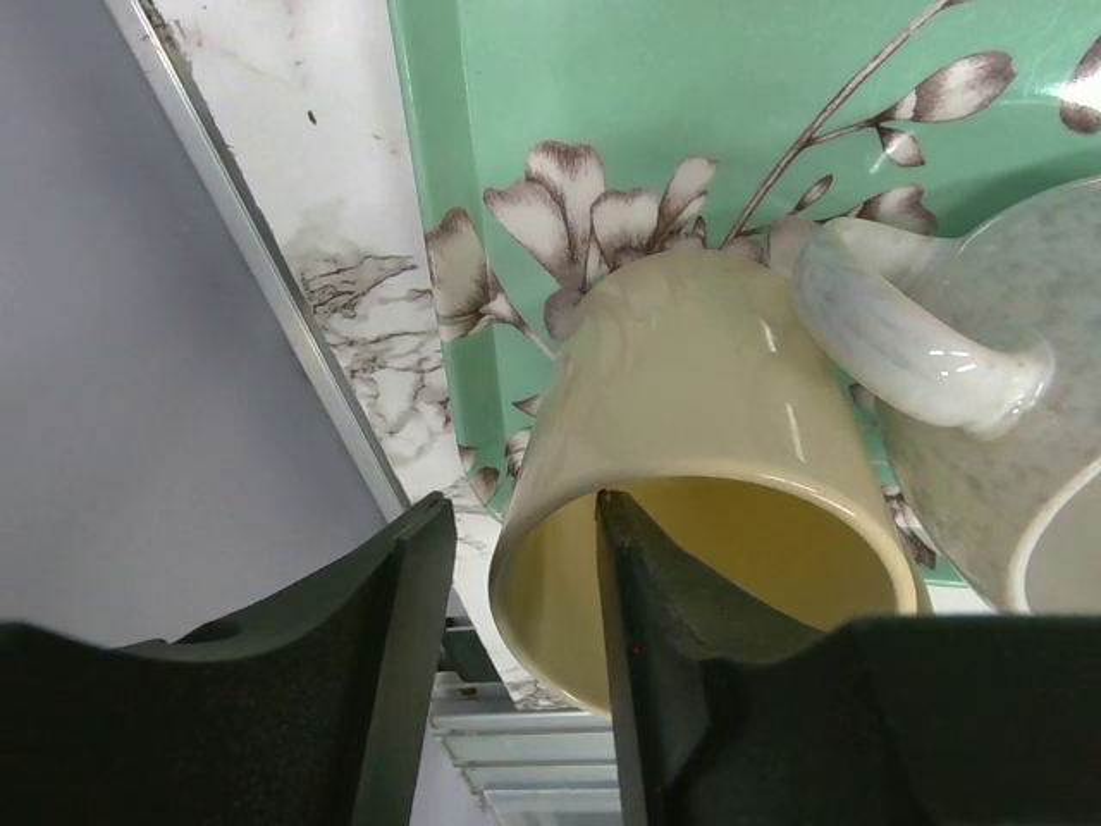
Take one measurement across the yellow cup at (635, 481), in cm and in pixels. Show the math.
Actual span ≈ 7.3 cm
Edges: (505, 523), (850, 413)
Span in the image = √((850 − 505)² + (523 − 413)²) = 362 px
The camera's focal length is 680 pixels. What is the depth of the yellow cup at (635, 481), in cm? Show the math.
Distance = focal length × actual span ÷ span in the image = 680 × 7.3 ÷ 362 = 13.7 cm
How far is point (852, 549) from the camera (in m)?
0.139
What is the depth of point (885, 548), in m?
0.113
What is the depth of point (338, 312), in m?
0.219
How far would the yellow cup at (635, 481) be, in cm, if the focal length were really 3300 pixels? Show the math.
Distance = focal length × actual span ÷ span in the image = 3300 × 7.3 ÷ 362 = 66.5 cm
